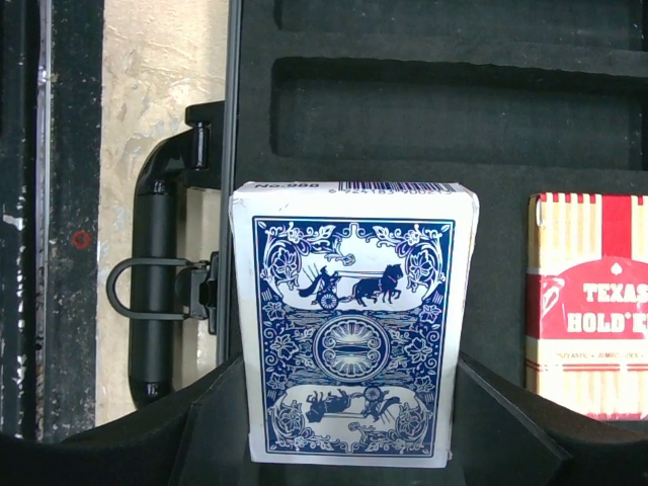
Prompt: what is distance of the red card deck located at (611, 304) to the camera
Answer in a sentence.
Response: The distance from the camera to the red card deck located at (611, 304) is 166 mm.

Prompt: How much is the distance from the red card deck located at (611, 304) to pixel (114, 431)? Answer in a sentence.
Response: In the real scene, the red card deck located at (611, 304) and pixel (114, 431) are separated by 176 mm, point to point.

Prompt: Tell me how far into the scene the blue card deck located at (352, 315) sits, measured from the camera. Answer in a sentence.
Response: The camera sees the blue card deck located at (352, 315) at a depth of 123 mm.

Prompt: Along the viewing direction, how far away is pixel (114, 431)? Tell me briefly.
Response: In camera coordinates, pixel (114, 431) has a depth of 75 mm.

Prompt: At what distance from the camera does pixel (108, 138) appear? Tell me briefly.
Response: The depth of pixel (108, 138) is 239 mm.

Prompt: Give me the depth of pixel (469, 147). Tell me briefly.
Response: From the lens, pixel (469, 147) is about 199 mm away.

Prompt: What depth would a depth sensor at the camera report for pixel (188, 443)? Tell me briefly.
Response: Looking through the camera, pixel (188, 443) is about 82 mm away.

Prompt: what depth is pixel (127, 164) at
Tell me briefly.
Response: Pixel (127, 164) has a depth from the camera of 238 mm.

